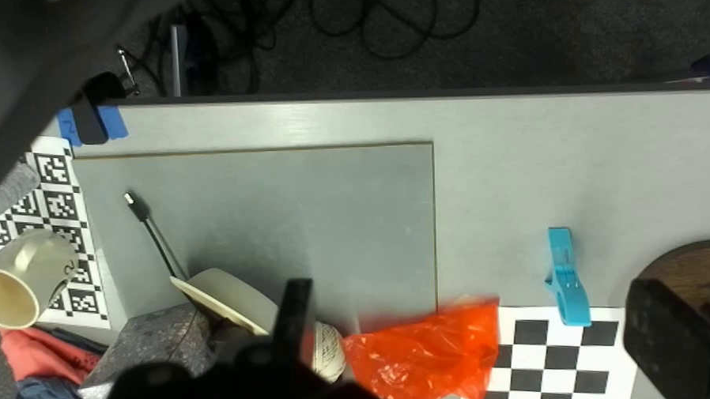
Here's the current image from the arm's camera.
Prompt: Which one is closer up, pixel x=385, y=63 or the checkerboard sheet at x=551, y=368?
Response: checkerboard sheet at x=551, y=368

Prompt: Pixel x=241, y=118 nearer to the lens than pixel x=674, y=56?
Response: yes

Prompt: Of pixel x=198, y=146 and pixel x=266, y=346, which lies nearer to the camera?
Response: pixel x=266, y=346

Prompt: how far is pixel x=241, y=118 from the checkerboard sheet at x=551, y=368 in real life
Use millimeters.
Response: 494

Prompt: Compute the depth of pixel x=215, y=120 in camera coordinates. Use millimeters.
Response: 646

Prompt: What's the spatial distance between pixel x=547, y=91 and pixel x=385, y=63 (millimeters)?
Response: 801

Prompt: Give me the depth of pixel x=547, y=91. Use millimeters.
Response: 599

